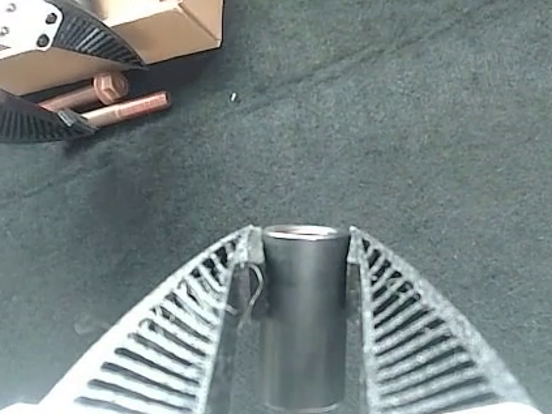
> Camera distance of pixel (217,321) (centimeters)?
10.6
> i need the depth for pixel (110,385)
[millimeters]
93
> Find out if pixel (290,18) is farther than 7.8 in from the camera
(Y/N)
Y
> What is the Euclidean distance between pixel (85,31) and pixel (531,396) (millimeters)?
244
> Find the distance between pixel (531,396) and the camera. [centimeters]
21.9
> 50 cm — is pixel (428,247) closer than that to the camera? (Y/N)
Y
